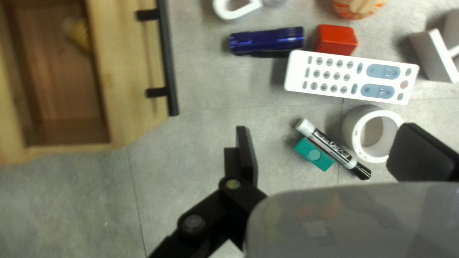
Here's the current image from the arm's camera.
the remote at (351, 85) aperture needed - 4.8 cm.
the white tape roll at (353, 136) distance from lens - 31.7 cm.
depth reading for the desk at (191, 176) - 39.1 cm.
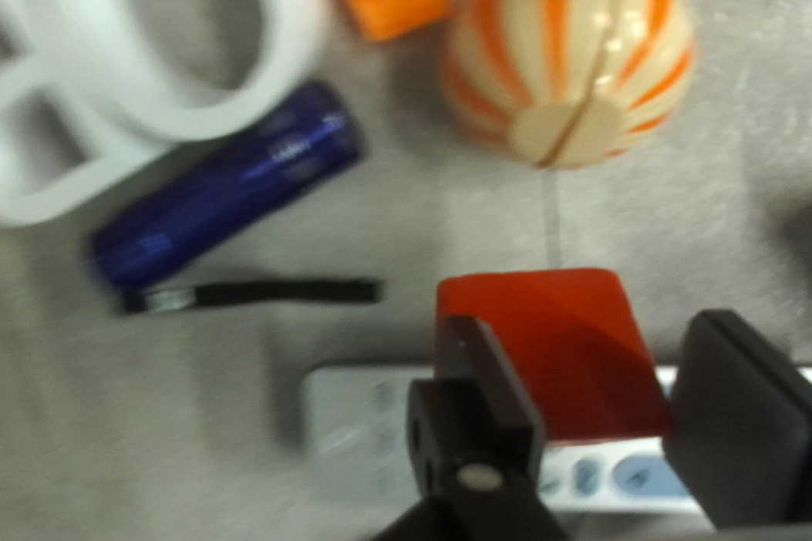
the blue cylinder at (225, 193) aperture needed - 2.1 cm.
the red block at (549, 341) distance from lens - 16.6 cm.
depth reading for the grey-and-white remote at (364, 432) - 23.4 cm.
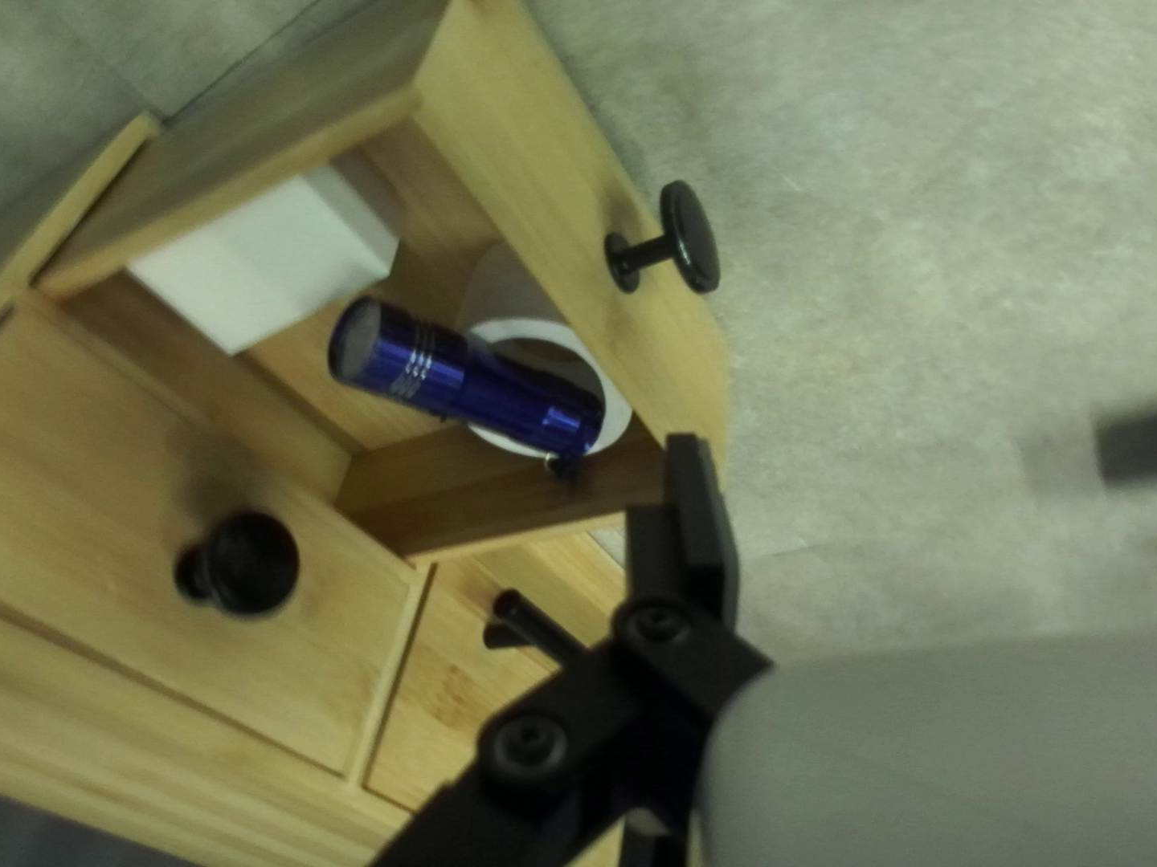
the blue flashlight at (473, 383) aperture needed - 2.3 cm.
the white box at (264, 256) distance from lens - 23.5 cm.
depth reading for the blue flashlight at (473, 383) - 24.2 cm.
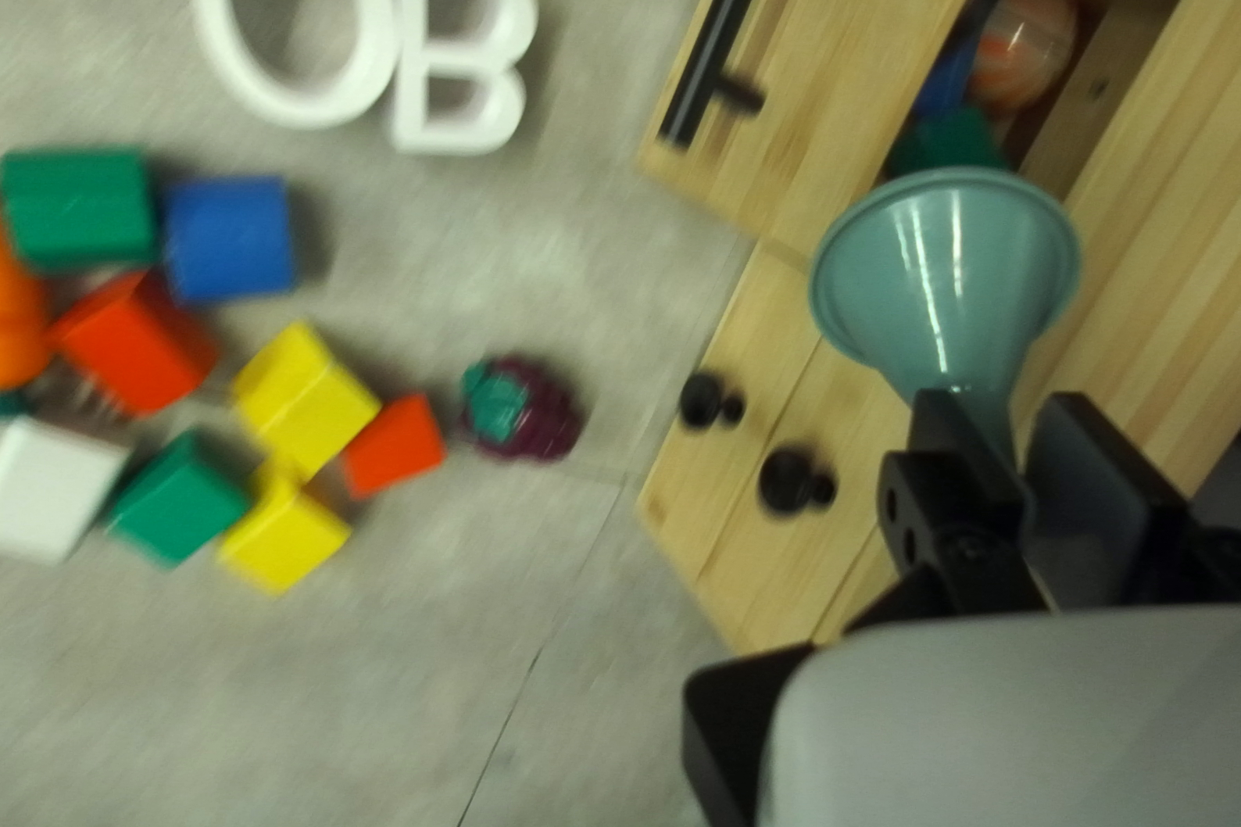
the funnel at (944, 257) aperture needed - 4.7 cm.
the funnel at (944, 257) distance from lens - 16.3 cm.
